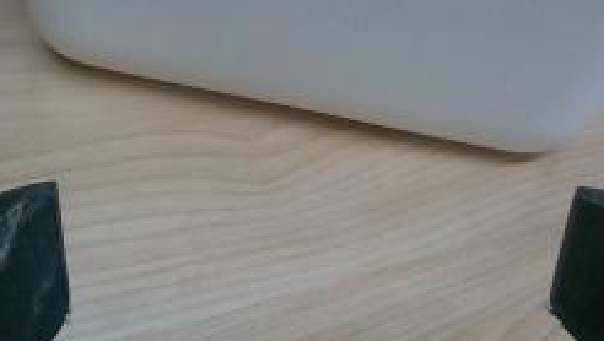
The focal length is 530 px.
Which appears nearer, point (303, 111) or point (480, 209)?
point (480, 209)

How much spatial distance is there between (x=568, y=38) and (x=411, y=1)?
2.22 inches

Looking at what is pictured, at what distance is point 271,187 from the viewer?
0.659ft

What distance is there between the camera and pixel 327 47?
7.98 inches

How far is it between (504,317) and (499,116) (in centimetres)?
8.1

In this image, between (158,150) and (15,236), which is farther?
(158,150)

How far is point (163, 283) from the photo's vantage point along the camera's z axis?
16.1cm

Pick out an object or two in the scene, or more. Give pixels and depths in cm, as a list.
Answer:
- white bin (379, 6): 19.1 cm

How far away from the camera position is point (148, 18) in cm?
20.1

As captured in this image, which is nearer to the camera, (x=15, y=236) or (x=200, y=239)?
(x=15, y=236)

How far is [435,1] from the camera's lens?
0.19 meters

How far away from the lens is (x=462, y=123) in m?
0.22

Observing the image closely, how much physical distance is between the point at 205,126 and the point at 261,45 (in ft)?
0.13

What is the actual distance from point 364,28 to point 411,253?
0.08m

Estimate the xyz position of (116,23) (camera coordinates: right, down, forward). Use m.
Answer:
(-0.072, -0.057, 0.204)

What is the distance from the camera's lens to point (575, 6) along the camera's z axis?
0.607 ft

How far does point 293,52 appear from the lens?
0.20 meters

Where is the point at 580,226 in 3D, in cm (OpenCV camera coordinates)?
(4.6, 0.9, 9.2)
